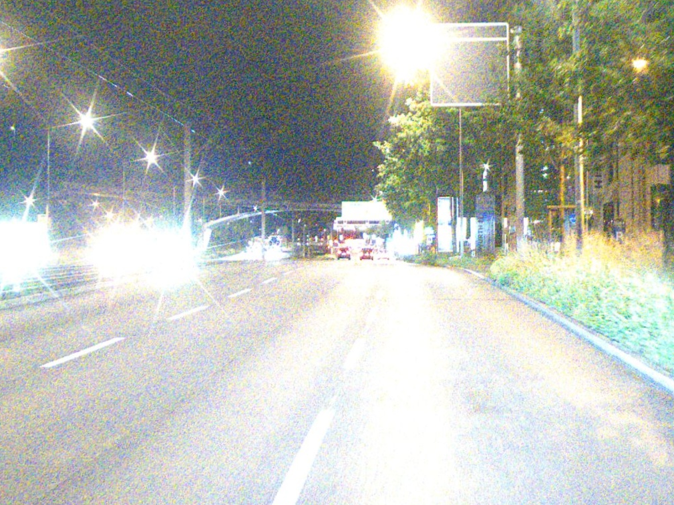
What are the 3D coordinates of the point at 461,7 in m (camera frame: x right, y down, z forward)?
(3.74, -7.07, 32.31)

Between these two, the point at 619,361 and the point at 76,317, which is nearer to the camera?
the point at 619,361

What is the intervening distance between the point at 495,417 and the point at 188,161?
5020 centimetres

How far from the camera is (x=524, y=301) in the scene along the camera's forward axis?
23386 mm

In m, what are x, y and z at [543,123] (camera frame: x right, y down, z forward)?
(4.95, -2.95, 25.50)

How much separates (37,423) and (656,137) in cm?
1080

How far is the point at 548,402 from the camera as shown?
31.2 feet

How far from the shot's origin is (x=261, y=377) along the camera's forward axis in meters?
11.4

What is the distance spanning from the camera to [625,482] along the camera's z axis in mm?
6503

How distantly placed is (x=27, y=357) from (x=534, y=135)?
1762cm

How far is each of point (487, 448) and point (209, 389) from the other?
146 inches

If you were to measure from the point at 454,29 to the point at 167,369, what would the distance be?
74.4ft

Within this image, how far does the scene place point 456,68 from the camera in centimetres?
3253

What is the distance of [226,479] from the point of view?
6.83m

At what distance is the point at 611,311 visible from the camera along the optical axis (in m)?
14.3

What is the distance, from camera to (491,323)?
1791 centimetres

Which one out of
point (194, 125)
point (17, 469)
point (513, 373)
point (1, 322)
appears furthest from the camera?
point (194, 125)

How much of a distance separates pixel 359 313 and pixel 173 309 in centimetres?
342

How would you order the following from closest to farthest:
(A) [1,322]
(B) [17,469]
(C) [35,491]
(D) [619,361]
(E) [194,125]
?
(C) [35,491] → (B) [17,469] → (D) [619,361] → (A) [1,322] → (E) [194,125]

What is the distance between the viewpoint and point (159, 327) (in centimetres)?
1674

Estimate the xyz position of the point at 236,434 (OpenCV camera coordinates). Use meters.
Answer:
(-0.73, 1.29, 8.20)

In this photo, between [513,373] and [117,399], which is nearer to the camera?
[117,399]

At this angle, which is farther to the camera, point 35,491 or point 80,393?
point 80,393
